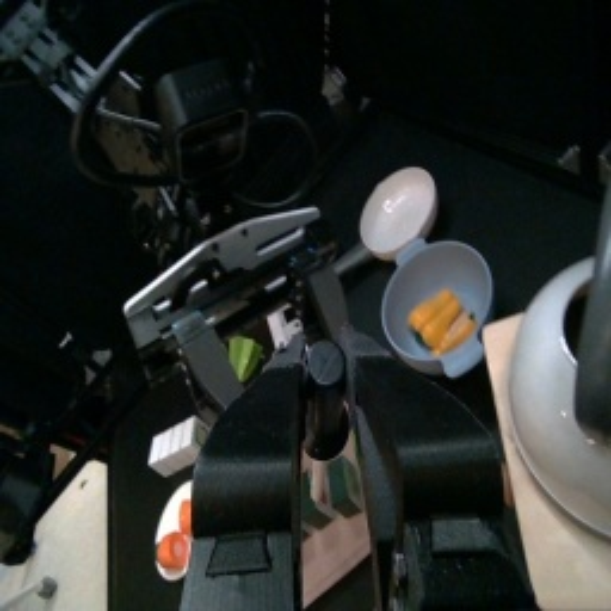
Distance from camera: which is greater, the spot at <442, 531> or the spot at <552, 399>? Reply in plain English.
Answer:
the spot at <552, 399>
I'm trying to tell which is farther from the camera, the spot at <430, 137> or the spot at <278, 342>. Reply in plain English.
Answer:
I'd go with the spot at <430, 137>.
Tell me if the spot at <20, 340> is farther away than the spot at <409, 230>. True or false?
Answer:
True.
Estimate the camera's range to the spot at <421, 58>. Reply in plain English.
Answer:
The camera is 0.570 meters from the spot at <421, 58>.
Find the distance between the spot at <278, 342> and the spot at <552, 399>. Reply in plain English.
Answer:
Roughly 0.393 meters in a straight line.
